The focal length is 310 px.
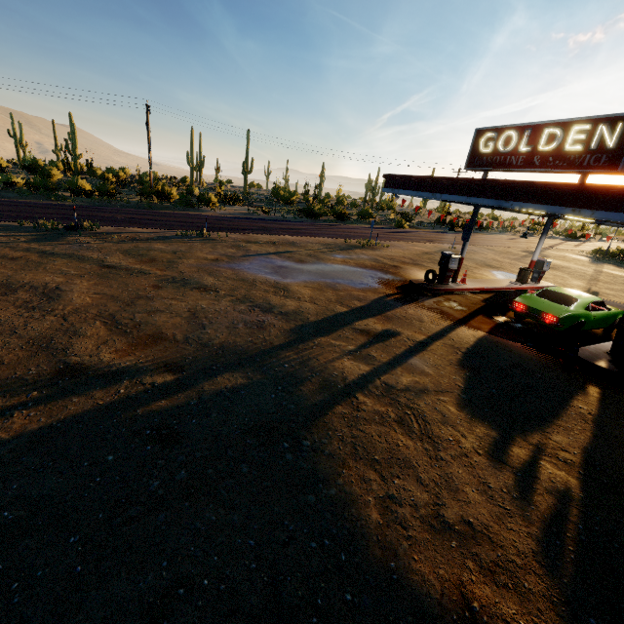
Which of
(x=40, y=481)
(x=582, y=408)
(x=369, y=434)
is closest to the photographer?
(x=40, y=481)

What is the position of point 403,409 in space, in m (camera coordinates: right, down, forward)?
(1.83, 1.96, 6.25)

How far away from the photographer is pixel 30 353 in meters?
6.51

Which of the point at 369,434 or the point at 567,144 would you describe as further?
the point at 567,144

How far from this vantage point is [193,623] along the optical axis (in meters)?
2.94

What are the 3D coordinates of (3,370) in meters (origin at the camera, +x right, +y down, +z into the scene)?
(-5.88, 1.11, 5.95)

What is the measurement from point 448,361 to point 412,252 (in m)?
16.7

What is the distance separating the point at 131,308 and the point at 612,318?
16.9 meters

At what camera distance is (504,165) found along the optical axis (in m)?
11.8

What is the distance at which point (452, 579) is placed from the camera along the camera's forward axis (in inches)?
139

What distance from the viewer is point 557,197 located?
339 inches

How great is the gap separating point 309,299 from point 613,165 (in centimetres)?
990

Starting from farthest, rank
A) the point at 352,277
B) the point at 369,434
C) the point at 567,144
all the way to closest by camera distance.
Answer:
the point at 352,277 > the point at 567,144 > the point at 369,434

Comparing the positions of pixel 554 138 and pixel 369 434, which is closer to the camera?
pixel 369 434

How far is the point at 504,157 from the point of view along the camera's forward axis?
464 inches

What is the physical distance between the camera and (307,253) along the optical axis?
18.3 meters

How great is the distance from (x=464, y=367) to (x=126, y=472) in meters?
7.68

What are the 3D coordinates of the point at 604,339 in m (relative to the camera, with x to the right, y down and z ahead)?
(10.96, 1.04, 11.67)

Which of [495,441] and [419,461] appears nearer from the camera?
[419,461]

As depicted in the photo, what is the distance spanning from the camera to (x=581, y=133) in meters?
9.67

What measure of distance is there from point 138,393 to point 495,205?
445 inches

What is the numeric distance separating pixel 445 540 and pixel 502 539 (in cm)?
76

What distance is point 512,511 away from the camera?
441 cm
